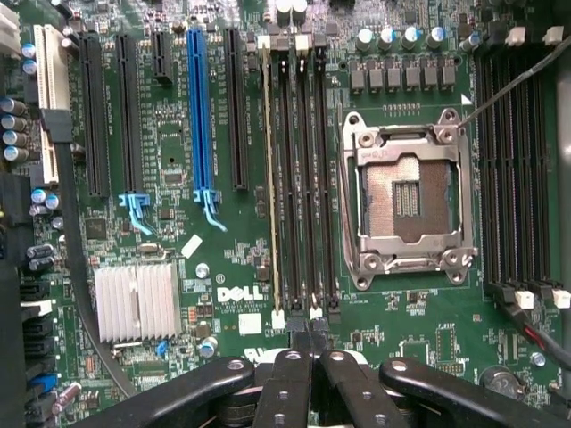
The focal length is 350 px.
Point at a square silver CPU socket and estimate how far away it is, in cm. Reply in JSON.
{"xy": [408, 199], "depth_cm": 20.4}
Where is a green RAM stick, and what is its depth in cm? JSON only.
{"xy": [274, 177], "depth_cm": 20.4}
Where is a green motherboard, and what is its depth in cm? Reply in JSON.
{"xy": [223, 135], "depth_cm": 20.5}
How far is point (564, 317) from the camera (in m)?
0.21
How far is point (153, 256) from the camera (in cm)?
20.7
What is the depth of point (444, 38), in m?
0.20
